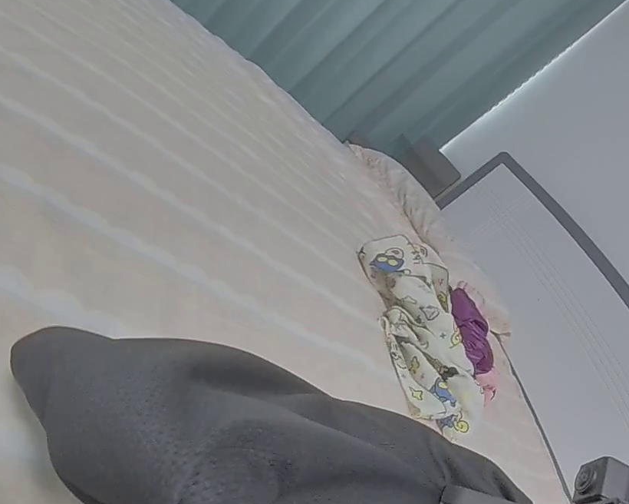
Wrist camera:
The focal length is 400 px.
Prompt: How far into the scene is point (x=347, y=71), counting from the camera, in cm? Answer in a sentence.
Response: Measured from the camera, point (x=347, y=71) is 156.1cm away.

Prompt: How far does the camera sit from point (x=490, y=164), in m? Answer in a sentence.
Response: Looking through the camera, point (x=490, y=164) is about 1.585m away.

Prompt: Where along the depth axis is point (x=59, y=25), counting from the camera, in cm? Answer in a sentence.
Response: From the viewpoint of this photo, point (x=59, y=25) is 37.4cm away.

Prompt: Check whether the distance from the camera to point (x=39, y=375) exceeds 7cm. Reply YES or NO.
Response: YES

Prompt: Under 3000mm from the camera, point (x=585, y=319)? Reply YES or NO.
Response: YES

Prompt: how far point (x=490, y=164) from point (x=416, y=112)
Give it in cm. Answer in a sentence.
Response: distance from point (x=490, y=164) to point (x=416, y=112) is roughly 40.9cm

